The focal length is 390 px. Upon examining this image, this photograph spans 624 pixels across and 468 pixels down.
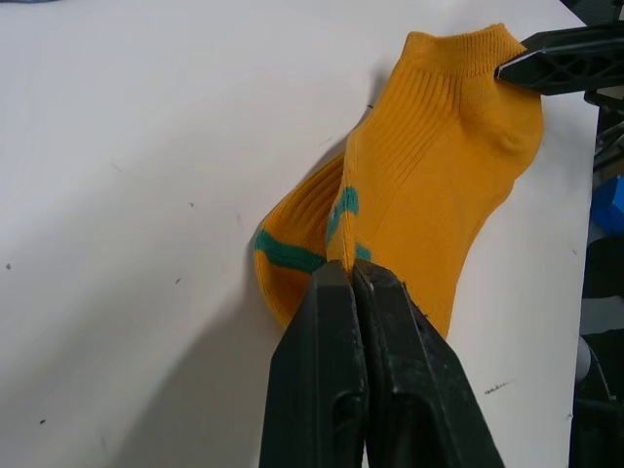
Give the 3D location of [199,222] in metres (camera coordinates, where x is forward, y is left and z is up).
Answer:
(0.137, 0.039, 0.004)

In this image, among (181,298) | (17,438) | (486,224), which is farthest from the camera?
(486,224)

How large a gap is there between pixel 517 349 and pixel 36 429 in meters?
0.180

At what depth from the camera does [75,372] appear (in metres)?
0.102

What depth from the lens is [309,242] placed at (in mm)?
137

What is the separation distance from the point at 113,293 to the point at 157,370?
1.04 inches

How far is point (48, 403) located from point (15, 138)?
84 millimetres

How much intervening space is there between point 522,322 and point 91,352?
0.179 m

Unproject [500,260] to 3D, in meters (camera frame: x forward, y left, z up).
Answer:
(0.196, -0.098, -0.014)

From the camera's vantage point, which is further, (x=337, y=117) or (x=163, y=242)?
(x=337, y=117)

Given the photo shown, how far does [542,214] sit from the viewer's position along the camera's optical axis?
0.770 feet

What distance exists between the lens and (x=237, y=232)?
0.141 meters

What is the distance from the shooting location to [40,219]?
0.116 metres

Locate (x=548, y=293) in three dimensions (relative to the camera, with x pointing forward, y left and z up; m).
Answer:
(0.201, -0.126, -0.032)

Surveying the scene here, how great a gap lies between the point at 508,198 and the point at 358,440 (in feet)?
0.681

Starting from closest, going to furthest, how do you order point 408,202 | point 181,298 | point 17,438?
point 17,438 < point 181,298 < point 408,202

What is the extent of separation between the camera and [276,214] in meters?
0.143

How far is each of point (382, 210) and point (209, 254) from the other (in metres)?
0.071

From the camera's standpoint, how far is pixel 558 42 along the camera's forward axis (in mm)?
188

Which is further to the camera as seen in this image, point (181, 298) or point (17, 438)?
point (181, 298)

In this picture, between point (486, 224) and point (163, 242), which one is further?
point (486, 224)

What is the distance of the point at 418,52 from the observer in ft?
0.657

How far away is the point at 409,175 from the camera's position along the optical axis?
17.2 centimetres
